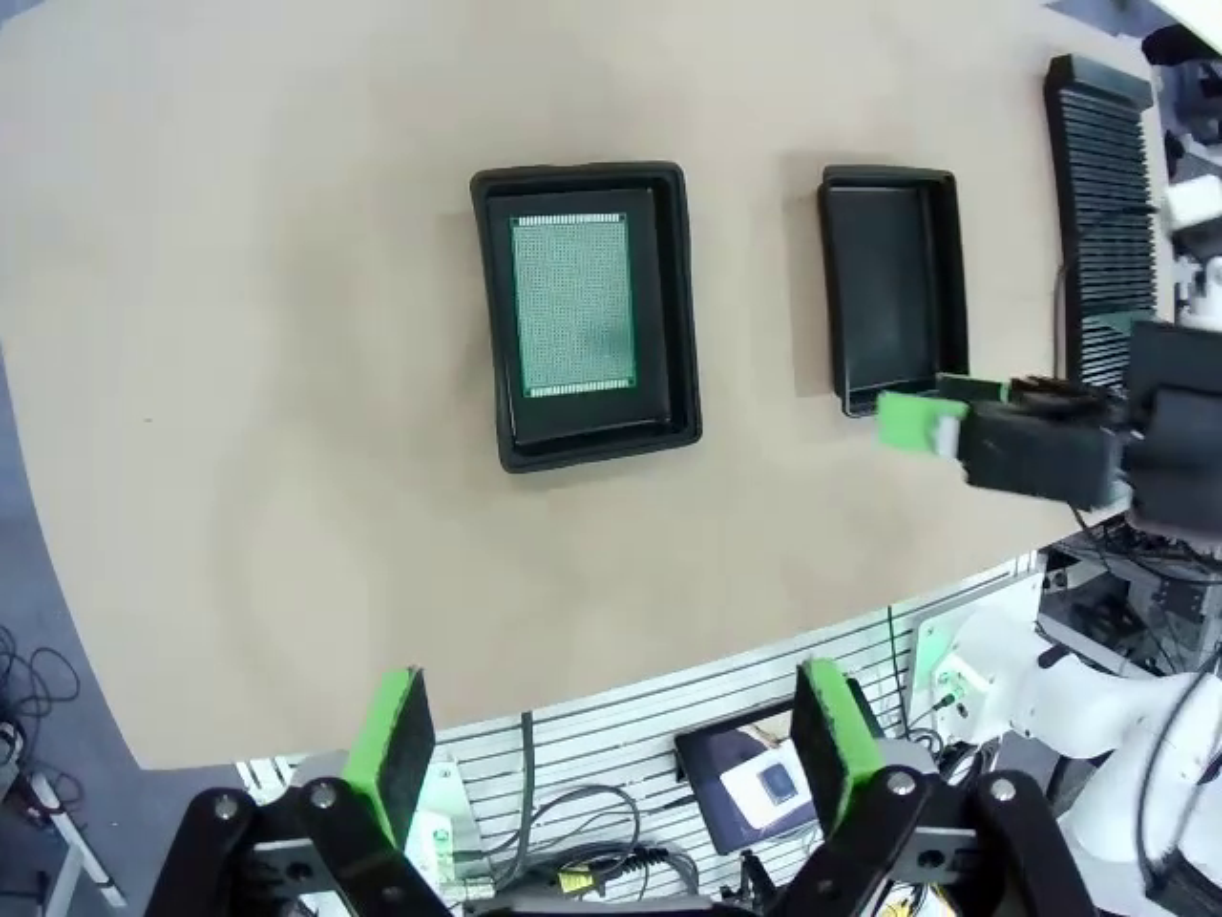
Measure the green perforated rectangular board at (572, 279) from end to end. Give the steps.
True size: about 12.0 cm
Edge pixels: (568, 215), (579, 393)
Size in the image = sqrt((579 - 568)^2 + (393 - 215)^2) = 178 px
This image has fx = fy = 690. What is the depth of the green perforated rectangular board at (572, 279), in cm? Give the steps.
Depth = focal length * true size / size in the image = 690 * 12.0 / 178 = 46.5 cm
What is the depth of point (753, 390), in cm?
50.8
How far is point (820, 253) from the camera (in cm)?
49.6
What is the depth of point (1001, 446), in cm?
24.0
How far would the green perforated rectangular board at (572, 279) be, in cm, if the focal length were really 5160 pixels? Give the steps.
Depth = focal length * true size / size in the image = 5160 * 12.0 / 178 = 347.9 cm
